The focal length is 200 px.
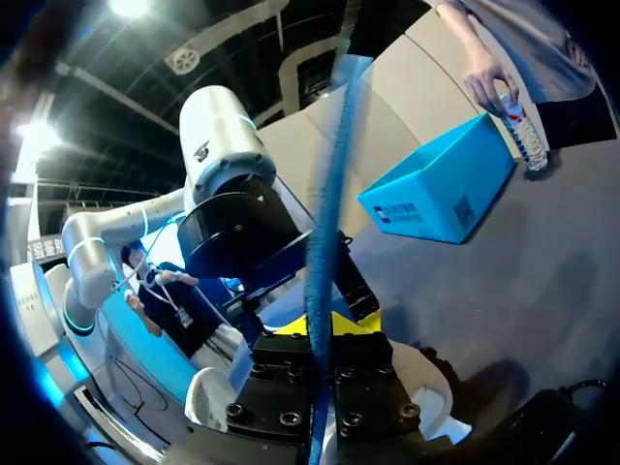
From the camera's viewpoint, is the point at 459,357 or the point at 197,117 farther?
the point at 197,117

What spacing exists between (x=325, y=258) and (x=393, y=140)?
7.340 feet

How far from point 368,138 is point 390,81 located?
0.725m

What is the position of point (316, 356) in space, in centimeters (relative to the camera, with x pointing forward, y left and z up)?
(7.5, 0.3, -4.9)

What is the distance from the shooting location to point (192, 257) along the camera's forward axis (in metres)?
0.108

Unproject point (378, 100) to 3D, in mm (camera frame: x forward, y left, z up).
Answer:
(1843, -609, 1542)

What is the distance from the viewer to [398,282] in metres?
0.345

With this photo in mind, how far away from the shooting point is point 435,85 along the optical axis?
4.333 feet

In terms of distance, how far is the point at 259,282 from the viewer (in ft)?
0.542

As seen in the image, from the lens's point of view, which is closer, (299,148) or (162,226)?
(162,226)

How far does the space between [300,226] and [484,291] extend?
1702 mm

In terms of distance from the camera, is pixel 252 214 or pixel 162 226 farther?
pixel 162 226

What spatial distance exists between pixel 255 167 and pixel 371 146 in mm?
2023

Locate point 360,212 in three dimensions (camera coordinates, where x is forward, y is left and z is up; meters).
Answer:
(1.901, -0.351, 0.242)

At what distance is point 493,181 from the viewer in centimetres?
28.8

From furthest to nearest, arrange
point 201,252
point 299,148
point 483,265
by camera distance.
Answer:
point 299,148, point 483,265, point 201,252

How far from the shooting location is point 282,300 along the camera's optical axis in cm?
78.4

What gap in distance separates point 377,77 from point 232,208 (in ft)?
7.916

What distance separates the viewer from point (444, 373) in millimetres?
140

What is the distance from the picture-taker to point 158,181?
394.8 centimetres

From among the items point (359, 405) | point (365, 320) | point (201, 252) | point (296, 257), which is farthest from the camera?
point (296, 257)

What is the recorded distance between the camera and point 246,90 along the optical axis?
359.2 cm

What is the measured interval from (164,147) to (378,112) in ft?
15.302
